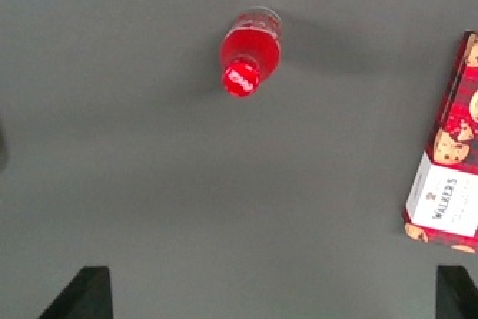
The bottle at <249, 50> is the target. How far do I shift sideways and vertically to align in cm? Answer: Left by 3.5 cm and up by 4.4 cm
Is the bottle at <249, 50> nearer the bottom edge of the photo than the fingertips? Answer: No
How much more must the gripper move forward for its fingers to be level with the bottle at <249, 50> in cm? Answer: 30.0 cm
